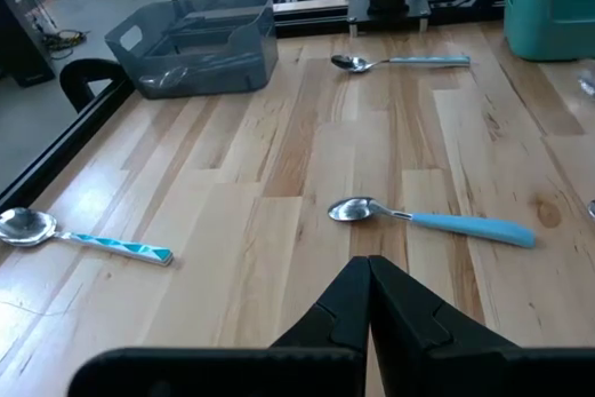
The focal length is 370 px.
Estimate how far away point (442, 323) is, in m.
0.065
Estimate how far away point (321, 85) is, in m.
0.472
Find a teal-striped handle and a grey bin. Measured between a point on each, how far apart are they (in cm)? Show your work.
Teal-striped handle: pixel (150, 253), depth ~ 28.8 cm
Grey bin: pixel (195, 38), depth ~ 58.5 cm
Offset in the image plane ~ 31.6 cm
Depth offset = 58.5 - 28.8 = 29.7 cm
Total distance = sqrt(offset in the image plane**2 + depth offset**2) = sqrt(31.6**2 + 29.7**2) = 43.4 cm
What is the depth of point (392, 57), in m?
0.507
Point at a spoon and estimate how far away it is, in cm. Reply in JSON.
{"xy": [23, 227], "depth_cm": 32.1}
